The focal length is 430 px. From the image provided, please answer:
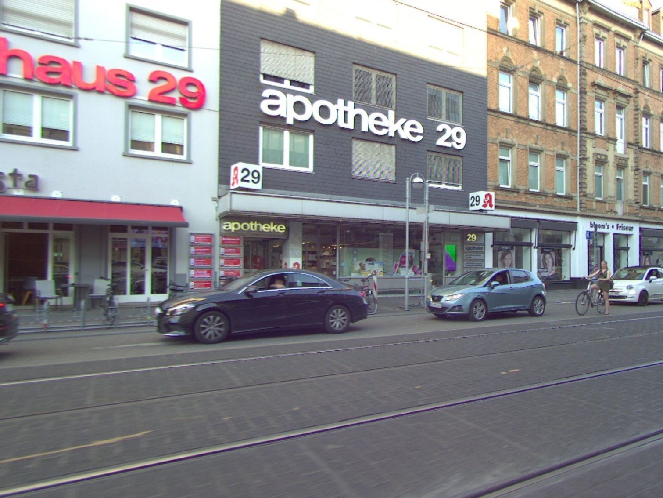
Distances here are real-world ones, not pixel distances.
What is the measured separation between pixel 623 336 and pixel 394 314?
20.8 feet

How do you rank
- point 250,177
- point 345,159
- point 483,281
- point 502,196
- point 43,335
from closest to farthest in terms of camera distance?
point 43,335, point 483,281, point 250,177, point 345,159, point 502,196

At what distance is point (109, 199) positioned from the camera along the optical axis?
46.4ft

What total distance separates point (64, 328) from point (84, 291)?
3.70 m

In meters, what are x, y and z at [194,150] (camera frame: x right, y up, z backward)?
(-4.76, 3.27, -15.45)

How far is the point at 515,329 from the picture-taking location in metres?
8.88

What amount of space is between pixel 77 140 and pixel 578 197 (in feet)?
81.4

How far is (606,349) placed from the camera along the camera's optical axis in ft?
22.1

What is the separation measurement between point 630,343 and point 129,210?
520 inches

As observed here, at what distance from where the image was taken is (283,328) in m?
9.91

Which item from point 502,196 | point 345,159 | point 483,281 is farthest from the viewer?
point 502,196

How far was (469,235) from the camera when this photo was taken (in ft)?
68.5

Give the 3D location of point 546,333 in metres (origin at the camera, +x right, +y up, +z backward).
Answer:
(4.22, -1.58, -8.18)

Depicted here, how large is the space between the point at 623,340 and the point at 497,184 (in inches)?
610

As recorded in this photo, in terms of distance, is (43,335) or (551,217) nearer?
(43,335)

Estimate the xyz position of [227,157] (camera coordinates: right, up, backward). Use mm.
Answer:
(-3684, 3142, -15799)

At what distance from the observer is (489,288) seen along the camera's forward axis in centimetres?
1171

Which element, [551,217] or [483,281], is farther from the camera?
[551,217]

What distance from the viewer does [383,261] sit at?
1930 cm

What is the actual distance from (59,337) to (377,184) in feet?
41.8

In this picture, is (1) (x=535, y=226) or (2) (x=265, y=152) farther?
(1) (x=535, y=226)

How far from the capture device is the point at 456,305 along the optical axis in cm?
1145

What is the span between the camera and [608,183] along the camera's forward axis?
85.2 ft
